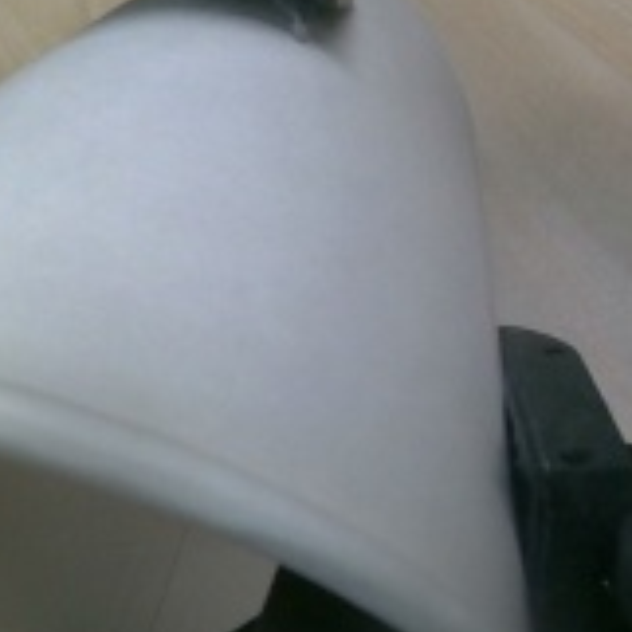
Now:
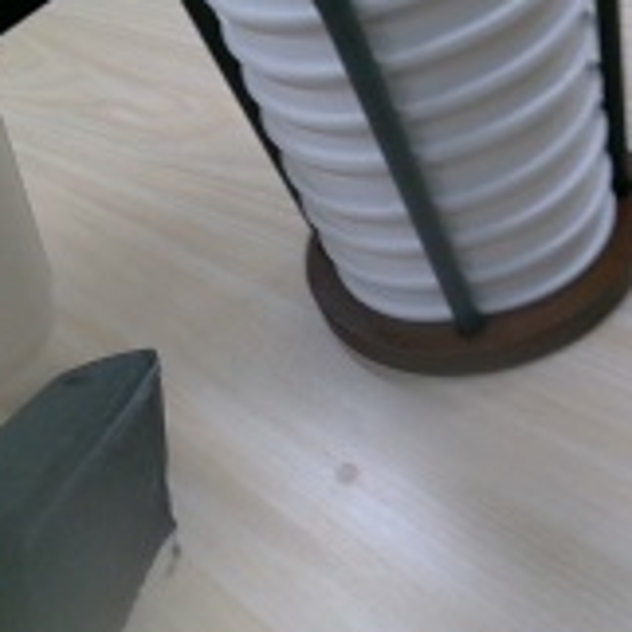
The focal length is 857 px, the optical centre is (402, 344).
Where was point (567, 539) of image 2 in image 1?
out of view
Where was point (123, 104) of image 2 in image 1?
out of view
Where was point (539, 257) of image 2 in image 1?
out of view
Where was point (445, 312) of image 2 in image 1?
out of view
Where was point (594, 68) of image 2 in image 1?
out of view
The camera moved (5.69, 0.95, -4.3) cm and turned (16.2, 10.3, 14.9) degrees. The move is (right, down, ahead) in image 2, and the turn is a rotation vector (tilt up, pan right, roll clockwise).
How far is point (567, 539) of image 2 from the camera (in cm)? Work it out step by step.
In image 1: out of view, so can't triangulate
Estimated depth ≈ 19.7 cm
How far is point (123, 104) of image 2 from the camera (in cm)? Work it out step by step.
In image 1: out of view, so can't triangulate
Estimated depth ≈ 40.2 cm
